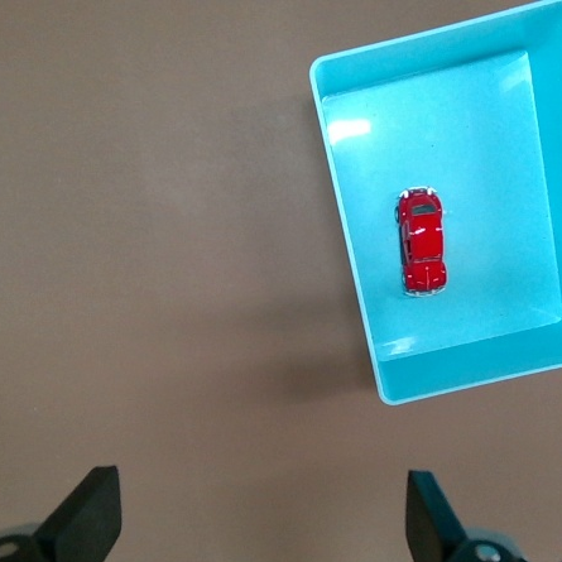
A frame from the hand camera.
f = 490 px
Query: How would you describe where the red beetle toy at [418, 211] is, relative to the fingers, on all three gripper axes (cm)?
Result: 13.6 cm right, 11.6 cm up, 35.3 cm forward
